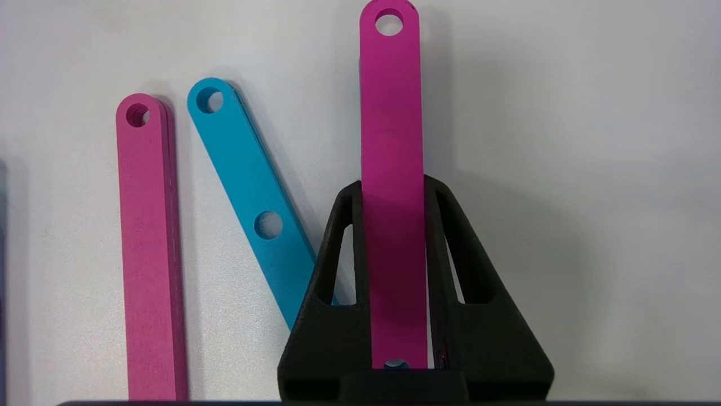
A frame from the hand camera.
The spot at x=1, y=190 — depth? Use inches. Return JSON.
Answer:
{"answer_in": 5.8}
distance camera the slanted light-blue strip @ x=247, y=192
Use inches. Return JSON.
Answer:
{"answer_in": 5.1}
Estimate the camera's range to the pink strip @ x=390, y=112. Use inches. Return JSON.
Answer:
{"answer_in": 4.7}
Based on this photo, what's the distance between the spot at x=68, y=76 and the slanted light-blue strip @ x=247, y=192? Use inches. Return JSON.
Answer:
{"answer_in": 3.7}
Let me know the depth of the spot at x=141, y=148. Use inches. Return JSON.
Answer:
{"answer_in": 5.3}
